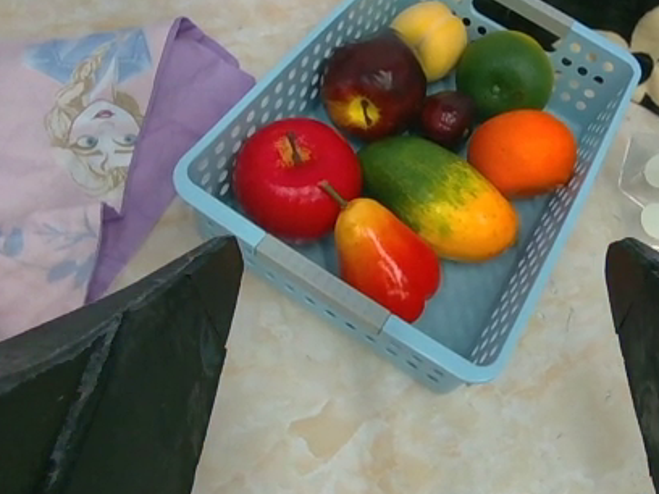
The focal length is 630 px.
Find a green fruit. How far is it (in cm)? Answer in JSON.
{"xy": [506, 75], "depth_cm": 47.9}
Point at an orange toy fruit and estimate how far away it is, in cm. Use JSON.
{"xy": [520, 149], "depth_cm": 42.9}
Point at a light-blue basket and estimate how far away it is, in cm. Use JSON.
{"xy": [464, 338], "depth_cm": 41.8}
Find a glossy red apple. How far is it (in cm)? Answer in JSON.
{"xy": [294, 155], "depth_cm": 38.3}
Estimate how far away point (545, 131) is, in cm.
43.5
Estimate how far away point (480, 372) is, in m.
0.32
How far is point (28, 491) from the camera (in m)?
0.07
